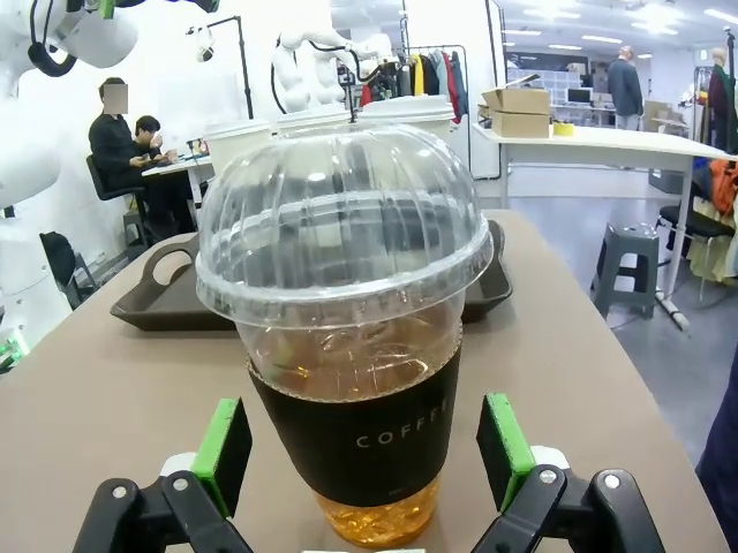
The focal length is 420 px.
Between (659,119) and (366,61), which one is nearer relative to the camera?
(366,61)

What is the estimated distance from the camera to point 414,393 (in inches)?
4.74

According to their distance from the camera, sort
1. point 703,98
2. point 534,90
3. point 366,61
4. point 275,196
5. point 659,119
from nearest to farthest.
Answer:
point 275,196 → point 534,90 → point 366,61 → point 703,98 → point 659,119

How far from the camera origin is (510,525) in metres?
0.075

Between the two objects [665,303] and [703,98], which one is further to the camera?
[703,98]

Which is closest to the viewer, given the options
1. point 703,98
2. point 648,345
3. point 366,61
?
point 648,345

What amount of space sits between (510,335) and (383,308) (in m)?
0.249

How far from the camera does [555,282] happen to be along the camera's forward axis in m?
0.386

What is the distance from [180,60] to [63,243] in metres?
1.360

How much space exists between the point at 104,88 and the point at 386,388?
127.50 inches

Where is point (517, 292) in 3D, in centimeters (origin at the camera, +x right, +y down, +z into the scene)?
(14.0, 0.4, 38.0)

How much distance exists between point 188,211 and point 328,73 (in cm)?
153.9

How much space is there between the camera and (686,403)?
1.217 meters

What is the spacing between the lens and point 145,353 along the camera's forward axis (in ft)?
1.131

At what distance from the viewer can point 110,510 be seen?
0.073 m

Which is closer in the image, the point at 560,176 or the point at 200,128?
the point at 200,128

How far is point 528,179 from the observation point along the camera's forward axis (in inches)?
161.90

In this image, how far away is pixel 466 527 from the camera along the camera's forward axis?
0.178 meters

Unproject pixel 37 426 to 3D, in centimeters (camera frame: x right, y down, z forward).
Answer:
(-27.4, 11.5, 25.2)

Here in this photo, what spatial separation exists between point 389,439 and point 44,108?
332.9 centimetres

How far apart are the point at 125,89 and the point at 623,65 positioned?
5515 millimetres

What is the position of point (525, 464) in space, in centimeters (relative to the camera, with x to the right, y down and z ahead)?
(4.0, 4.5, 9.5)

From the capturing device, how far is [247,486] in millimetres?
211
